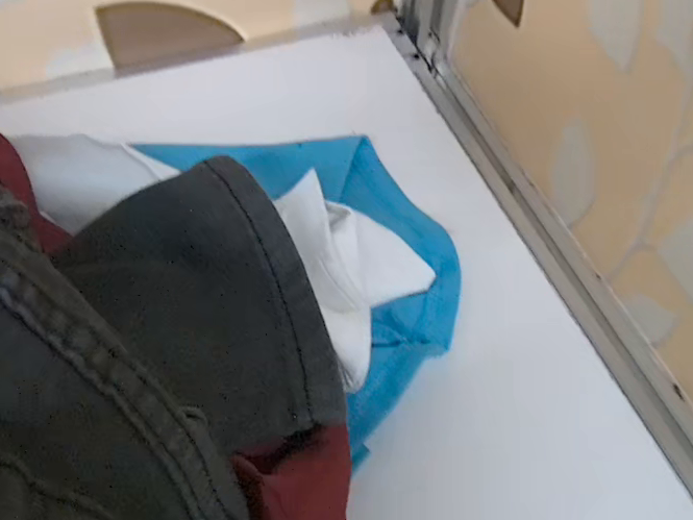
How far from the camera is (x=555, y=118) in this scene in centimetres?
49.5

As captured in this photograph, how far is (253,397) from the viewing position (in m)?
0.266

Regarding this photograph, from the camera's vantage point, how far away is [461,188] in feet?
1.468

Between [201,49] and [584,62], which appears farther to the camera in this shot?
[201,49]

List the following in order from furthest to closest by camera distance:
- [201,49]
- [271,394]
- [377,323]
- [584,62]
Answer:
[201,49] > [584,62] > [377,323] > [271,394]

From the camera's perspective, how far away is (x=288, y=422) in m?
0.260

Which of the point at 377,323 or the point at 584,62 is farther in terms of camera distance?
the point at 584,62

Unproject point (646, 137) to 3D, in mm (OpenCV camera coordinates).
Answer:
(170, -62, 418)

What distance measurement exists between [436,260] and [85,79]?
27.8cm

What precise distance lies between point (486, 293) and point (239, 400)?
0.592 ft

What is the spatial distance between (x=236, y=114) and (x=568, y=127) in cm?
21.8

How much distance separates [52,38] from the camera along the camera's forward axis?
0.484 meters

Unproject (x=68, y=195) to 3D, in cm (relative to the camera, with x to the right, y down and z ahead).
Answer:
(-14.0, -2.8, 35.6)

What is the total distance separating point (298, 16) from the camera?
55.2cm

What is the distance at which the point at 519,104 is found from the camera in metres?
0.530

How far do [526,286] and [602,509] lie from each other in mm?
126

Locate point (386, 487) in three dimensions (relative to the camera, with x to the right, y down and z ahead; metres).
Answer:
(0.019, 0.101, 0.318)

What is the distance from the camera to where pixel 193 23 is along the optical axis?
521 mm

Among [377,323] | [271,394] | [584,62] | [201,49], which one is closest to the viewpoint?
[271,394]

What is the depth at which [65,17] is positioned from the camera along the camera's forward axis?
0.480 metres

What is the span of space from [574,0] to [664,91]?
8.8 centimetres

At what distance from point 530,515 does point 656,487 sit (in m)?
0.065
